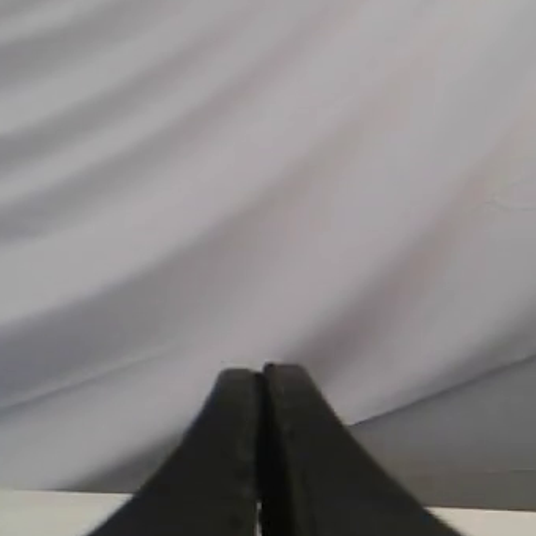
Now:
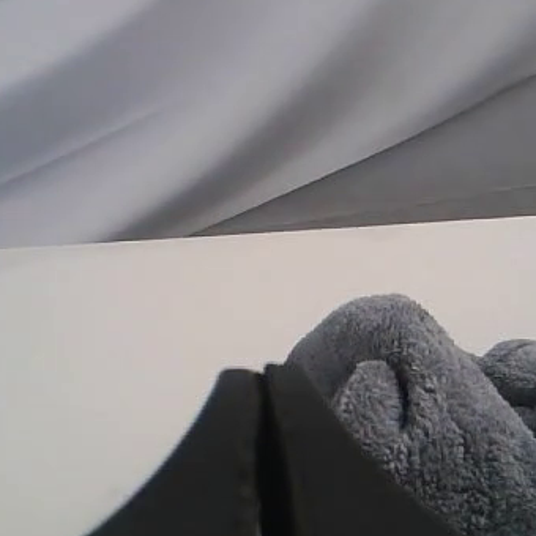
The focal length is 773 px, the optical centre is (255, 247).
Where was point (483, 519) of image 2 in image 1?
out of view
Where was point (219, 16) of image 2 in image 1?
[230, 275]
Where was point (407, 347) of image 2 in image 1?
out of view
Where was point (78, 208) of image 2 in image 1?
[66, 444]
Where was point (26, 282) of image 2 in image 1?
[6, 530]
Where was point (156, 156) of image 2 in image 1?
[153, 399]
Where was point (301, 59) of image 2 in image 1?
[303, 321]
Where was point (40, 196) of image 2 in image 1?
[31, 427]
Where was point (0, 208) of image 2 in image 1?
out of view
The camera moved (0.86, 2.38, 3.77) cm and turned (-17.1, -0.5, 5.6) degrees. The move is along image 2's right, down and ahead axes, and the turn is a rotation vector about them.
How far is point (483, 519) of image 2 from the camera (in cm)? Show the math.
Match in image 1: out of view, so can't triangulate
Depth by eye ≈ 25.1 cm
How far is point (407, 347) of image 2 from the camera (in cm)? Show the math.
Match in image 1: out of view, so can't triangulate
Depth by eye ≈ 29.0 cm
